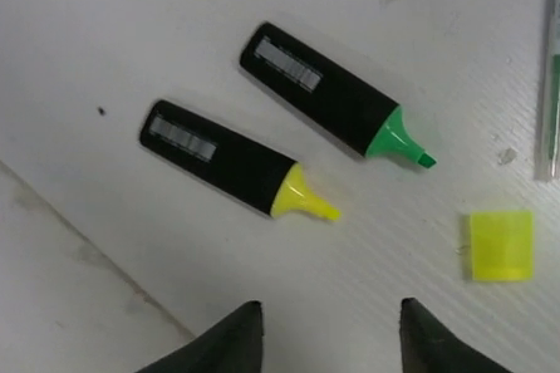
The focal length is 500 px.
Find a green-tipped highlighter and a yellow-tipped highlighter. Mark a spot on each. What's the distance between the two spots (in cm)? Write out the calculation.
Green-tipped highlighter: pixel (319, 88), depth ≈ 21.6 cm
Yellow-tipped highlighter: pixel (264, 178), depth ≈ 21.7 cm
Difference across the image ≈ 4.6 cm
Depth difference = 21.7 - 21.6 = 0.1 cm
Straight-line distance = √(difference across the image² + depth difference²) = √(4.6² + 0.1²) = 4.6 cm
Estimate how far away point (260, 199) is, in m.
0.22
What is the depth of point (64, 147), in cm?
24.1
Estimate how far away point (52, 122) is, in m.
0.24
